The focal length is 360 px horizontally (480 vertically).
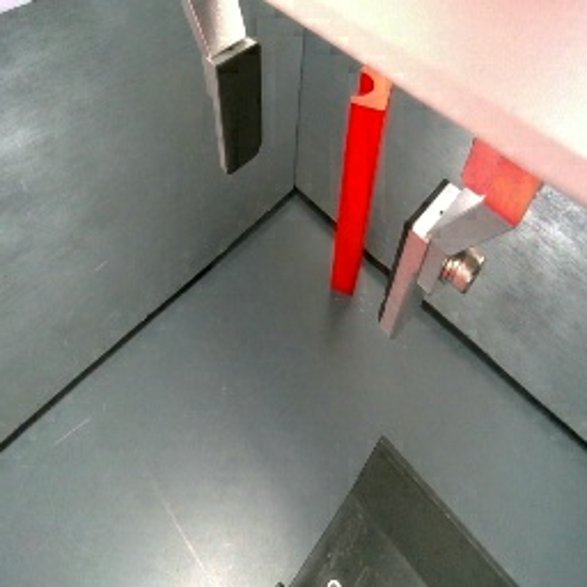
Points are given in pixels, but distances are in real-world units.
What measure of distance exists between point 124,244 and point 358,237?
205 mm

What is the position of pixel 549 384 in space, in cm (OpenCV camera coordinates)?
(21.1, 5.3, 28.6)

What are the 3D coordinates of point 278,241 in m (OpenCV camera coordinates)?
(-0.009, -0.043, 0.383)

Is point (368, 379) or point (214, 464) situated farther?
point (368, 379)

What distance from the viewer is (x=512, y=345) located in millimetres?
299

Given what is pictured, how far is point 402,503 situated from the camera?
241 mm

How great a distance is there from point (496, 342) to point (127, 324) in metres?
0.32

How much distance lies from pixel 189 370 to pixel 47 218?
0.15 meters

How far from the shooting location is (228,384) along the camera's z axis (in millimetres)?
308

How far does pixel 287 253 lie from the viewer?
0.38m

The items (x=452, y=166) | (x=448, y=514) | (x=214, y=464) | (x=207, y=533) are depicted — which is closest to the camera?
(x=448, y=514)

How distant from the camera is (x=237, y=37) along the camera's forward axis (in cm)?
11.6

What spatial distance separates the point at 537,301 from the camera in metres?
0.29

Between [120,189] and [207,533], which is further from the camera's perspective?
[120,189]

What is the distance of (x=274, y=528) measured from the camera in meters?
0.26

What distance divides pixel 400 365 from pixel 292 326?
0.326 ft

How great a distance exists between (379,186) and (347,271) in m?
0.08

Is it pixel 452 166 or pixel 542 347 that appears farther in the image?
pixel 452 166

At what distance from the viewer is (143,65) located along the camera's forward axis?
1.052 feet

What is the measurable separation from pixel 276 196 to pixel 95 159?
0.586 ft

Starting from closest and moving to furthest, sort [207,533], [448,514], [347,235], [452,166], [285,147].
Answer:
[448,514]
[207,533]
[347,235]
[452,166]
[285,147]

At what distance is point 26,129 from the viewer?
279 millimetres

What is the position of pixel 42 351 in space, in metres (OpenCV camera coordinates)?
(-0.199, 0.034, 0.290)
